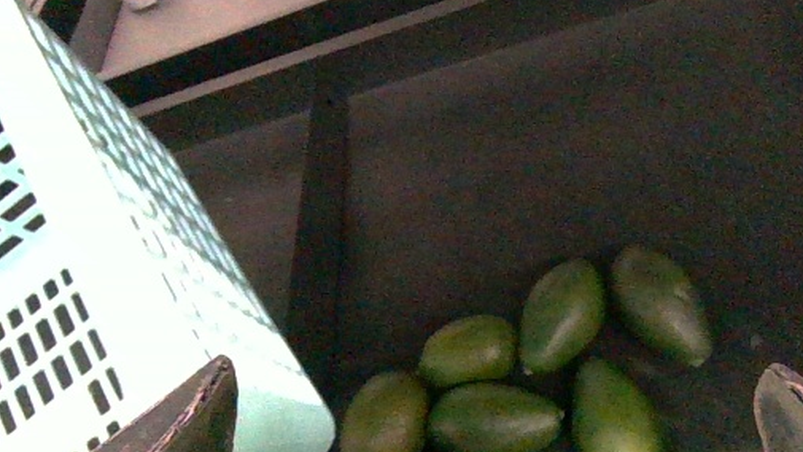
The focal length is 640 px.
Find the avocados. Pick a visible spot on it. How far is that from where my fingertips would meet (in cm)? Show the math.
Where the fingertips would meet: at (493, 383), depth ≈ 10.0 cm
Avocados: at (490, 419), depth ≈ 45.0 cm
Ahead = object depth − fingertip depth = 45.0 − 10.0 = 35.0 cm
Right of the fingertips ≈ 2.5 cm
Down from the fingertips ≈ 10.4 cm
Distance = √(ahead² + right² + down²) = √(35.0² + 2.5² + 10.4²) = 36.6 cm
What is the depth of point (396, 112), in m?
0.74
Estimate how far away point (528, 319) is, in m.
0.49
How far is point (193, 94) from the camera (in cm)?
79.3
